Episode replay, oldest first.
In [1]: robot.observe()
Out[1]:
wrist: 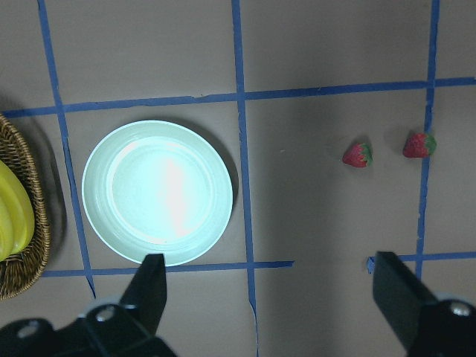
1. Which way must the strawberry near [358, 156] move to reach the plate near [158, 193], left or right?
left
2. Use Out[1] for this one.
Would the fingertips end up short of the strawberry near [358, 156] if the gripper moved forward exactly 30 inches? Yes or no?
no
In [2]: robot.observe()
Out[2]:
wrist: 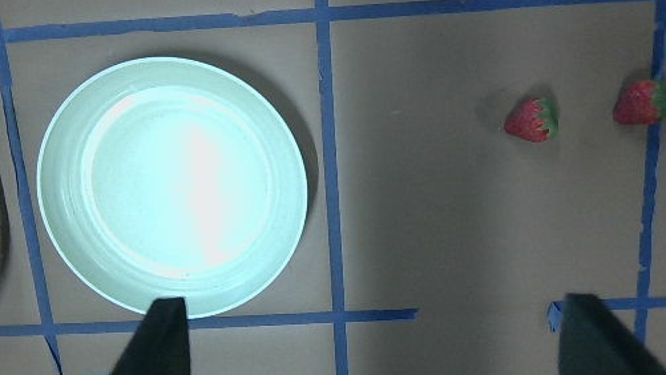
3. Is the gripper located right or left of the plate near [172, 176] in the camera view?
right
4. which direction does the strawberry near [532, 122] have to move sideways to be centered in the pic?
left
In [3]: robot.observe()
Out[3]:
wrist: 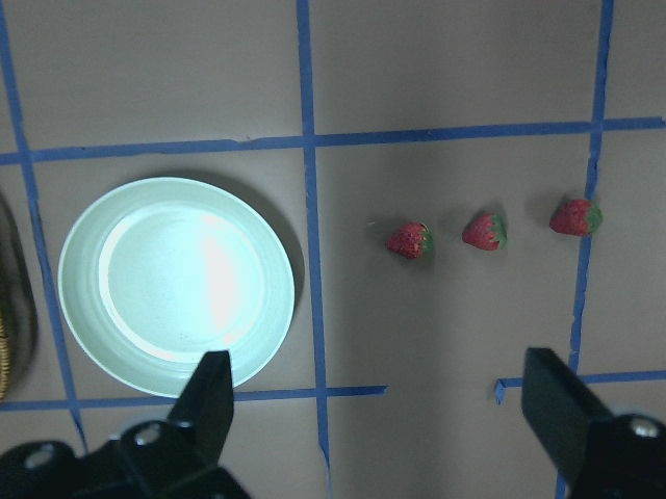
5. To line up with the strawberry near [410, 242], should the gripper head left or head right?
right
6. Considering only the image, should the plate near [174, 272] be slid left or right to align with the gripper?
right
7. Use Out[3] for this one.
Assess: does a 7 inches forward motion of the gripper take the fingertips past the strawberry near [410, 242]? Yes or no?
no
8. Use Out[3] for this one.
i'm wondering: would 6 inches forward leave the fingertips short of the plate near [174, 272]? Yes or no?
yes
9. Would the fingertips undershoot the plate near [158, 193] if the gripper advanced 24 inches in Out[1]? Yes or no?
no
